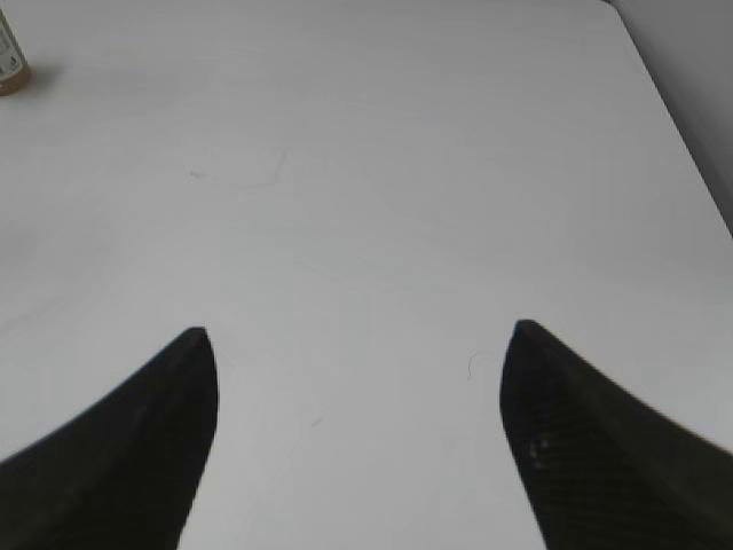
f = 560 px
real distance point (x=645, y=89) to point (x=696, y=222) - 158 mm
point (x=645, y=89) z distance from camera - 517 mm
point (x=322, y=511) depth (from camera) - 298 mm
